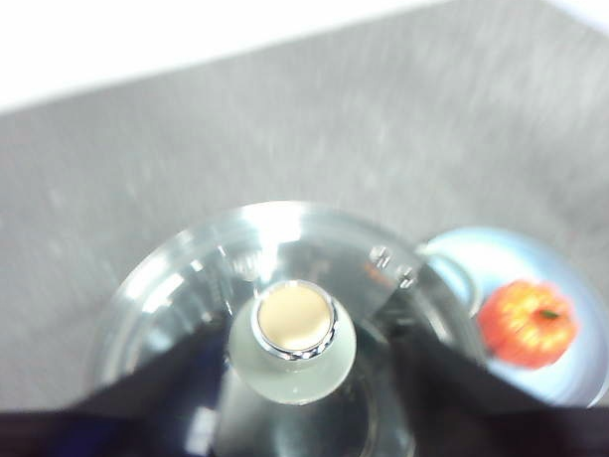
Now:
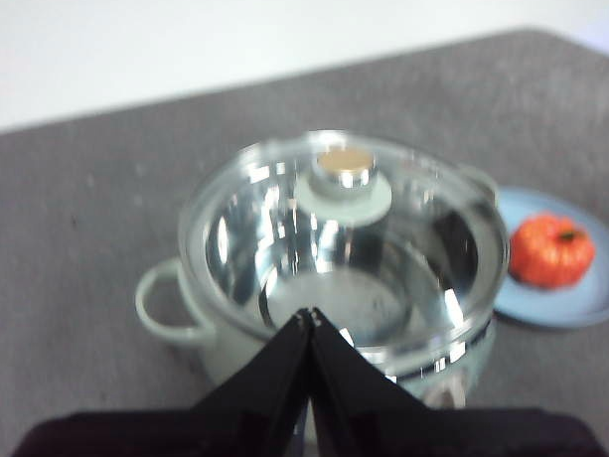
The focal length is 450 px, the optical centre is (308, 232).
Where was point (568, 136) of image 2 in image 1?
[549, 142]
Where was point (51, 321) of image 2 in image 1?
out of view
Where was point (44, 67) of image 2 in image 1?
out of view
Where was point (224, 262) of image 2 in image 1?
hidden
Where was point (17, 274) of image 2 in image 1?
out of view
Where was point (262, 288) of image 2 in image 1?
hidden
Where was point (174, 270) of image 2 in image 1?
hidden
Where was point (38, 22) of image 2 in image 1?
out of view
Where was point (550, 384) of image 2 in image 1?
out of view
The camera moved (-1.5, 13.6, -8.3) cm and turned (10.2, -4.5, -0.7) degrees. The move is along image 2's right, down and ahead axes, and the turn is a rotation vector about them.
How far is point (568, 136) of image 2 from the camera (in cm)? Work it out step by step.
In image 1: (549, 142)
Lens distortion: small
Corrected for the turn = (549, 142) rotated by (-10.2, 4.5, 0.7) degrees = (592, 224)
Disparity in y = 224 − 136 = 88 px
Pixels from centre = 224 − 232 = -8 px
Depth = (focal length × move down − pixels from centre × move ahead) ÷ disparity = (450 × 13.6 − (-8) × (-8.3)) ÷ 88 = (6120 − 66.4) ÷ 88 = 6053.6 ÷ 88 = 68.8 cm
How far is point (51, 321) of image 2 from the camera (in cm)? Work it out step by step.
In image 1: out of view, so can't triangulate
Estimated depth ≈ 43.8 cm
